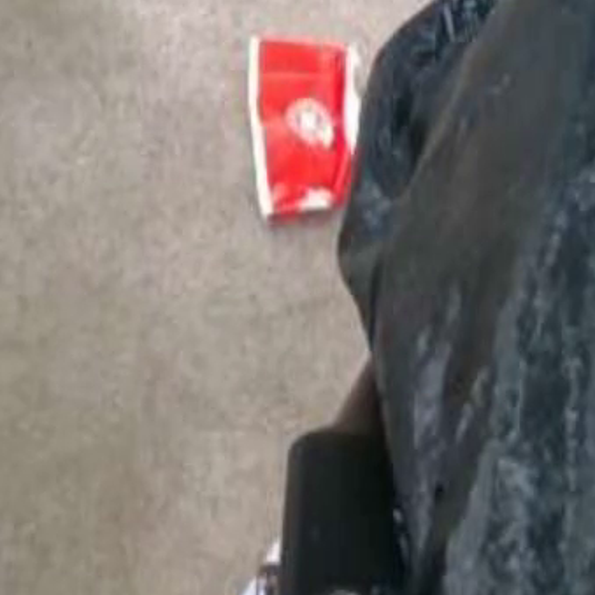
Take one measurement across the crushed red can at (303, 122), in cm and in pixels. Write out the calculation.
Real span ≈ 14.7 cm
Edge pixels: (303, 41), (303, 215)
Apparent span = 215 - 41 = 174 px
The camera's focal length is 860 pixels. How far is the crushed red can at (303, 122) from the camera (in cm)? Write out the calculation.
Depth = focal length × real span / apparent span = 860 × 14.7 / 174 = 72.7 cm
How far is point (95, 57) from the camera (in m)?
0.717
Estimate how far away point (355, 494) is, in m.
0.121
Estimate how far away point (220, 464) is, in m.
0.583
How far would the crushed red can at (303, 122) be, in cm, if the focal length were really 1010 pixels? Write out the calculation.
Depth = focal length × real span / apparent span = 1010 × 14.7 / 174 = 85.3 cm
